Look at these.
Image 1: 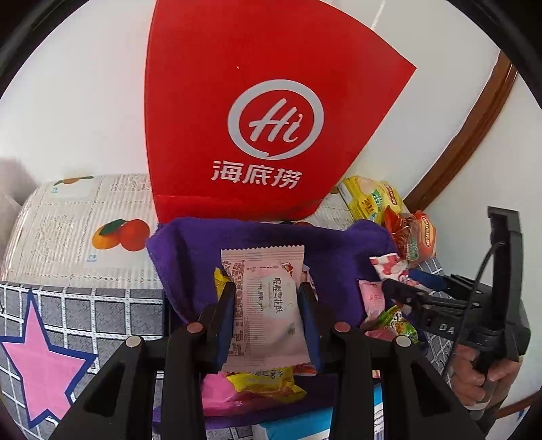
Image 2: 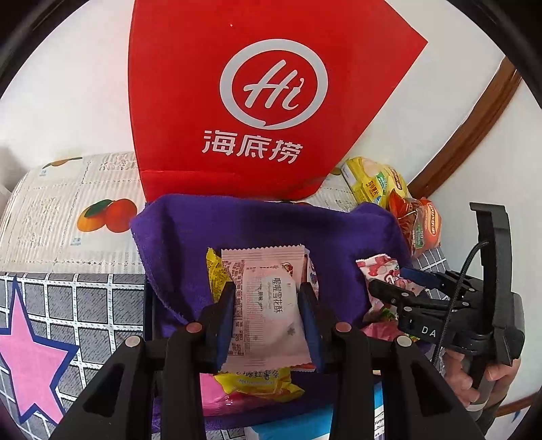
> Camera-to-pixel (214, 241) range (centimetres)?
20.8 centimeters
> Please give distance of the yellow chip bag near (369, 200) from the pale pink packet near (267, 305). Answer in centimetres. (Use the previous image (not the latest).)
31.7 centimeters
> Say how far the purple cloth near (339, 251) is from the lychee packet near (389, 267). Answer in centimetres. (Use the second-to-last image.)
9.9 centimeters
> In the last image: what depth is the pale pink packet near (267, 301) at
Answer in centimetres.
10.8 centimeters
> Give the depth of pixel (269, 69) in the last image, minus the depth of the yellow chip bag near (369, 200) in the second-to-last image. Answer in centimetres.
-23.1 centimeters
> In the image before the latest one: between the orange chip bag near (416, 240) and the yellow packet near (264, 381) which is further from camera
the orange chip bag
